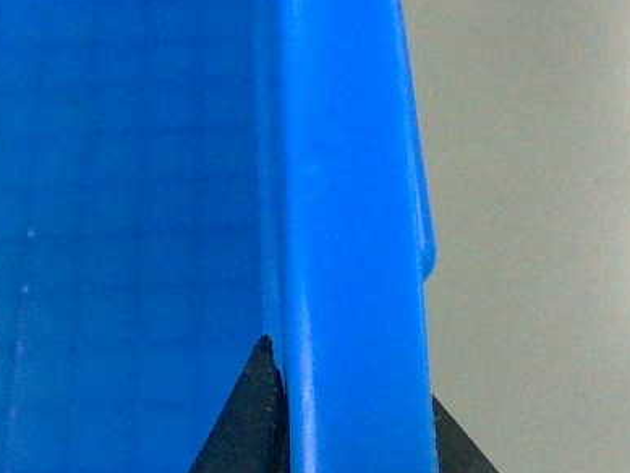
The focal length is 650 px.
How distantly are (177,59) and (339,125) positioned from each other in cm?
19.4

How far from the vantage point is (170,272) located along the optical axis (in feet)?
0.76

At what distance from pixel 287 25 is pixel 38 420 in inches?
7.25

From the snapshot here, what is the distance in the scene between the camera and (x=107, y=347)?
0.733 feet

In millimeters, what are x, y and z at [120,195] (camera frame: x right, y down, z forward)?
(-73, -16, 239)

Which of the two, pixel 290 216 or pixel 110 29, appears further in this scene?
pixel 110 29

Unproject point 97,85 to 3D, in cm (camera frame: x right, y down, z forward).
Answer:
(-8.7, -6.1, 25.1)

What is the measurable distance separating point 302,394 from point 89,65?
0.724 ft

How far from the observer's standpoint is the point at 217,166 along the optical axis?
24.4cm

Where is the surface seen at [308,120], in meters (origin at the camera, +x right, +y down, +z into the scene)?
(-0.001, -0.014, 0.080)

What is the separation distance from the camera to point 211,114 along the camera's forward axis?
25.0 cm

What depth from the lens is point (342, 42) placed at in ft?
0.27

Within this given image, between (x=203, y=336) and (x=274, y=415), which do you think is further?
(x=203, y=336)

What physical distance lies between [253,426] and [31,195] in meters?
0.20

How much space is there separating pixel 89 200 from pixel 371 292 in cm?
18.8

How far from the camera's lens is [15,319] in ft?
0.74

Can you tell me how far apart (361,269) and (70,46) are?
0.22 m

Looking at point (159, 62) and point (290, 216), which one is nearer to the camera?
point (290, 216)

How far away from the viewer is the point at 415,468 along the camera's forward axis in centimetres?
6.9

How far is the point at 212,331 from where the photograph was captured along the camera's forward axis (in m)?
0.23

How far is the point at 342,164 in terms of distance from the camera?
7.8cm
